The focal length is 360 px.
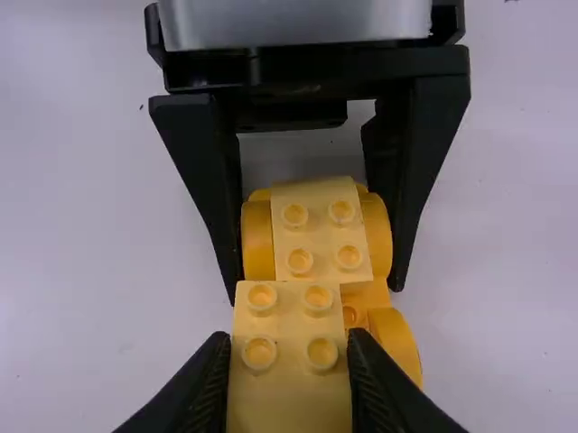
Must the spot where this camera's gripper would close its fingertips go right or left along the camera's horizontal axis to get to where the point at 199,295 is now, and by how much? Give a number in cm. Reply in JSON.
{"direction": "left", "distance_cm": 4.0}

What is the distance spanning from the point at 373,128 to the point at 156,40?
89 millimetres

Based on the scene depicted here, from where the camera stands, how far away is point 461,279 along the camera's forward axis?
15.5 cm

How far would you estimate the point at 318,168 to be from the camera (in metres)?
0.178

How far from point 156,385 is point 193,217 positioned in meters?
0.072

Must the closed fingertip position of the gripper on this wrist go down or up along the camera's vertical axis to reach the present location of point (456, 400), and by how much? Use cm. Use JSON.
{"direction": "down", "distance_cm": 3.4}

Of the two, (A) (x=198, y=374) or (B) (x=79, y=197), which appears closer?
(A) (x=198, y=374)

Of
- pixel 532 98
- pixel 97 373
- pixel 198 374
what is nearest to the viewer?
pixel 198 374

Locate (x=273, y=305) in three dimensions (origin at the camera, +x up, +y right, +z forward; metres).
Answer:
(-0.024, -0.005, 0.101)

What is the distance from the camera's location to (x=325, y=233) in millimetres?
122

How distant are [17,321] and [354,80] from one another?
16.4cm

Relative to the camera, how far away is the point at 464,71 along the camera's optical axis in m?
0.106

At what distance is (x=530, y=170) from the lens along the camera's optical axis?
0.584 feet

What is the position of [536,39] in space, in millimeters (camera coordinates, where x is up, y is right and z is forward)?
(112, 152, 217)

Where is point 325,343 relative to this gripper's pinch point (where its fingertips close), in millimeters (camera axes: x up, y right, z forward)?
(1, 9, 1)

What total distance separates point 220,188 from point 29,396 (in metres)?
0.112

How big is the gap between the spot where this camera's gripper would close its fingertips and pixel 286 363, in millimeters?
4

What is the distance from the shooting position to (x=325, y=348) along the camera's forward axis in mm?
96

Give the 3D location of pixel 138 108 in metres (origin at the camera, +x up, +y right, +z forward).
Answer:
(0.061, -0.083, 0.193)

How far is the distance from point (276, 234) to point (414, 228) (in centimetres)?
5.1

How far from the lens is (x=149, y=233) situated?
0.163 metres

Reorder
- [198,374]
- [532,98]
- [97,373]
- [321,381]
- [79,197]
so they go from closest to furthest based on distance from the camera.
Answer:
[198,374] → [321,381] → [97,373] → [79,197] → [532,98]

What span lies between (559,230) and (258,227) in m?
0.143

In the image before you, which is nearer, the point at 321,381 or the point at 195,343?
the point at 321,381

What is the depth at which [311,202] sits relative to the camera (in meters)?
0.127

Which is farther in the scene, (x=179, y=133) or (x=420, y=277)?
(x=420, y=277)

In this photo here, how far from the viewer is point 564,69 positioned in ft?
0.677
